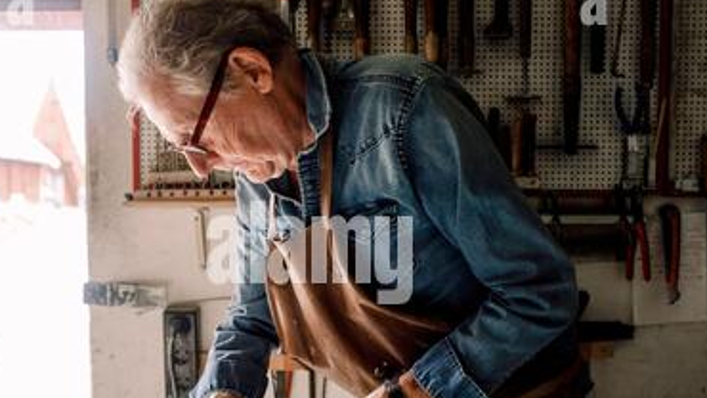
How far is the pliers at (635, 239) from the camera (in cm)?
195.0
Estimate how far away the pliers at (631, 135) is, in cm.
193.3
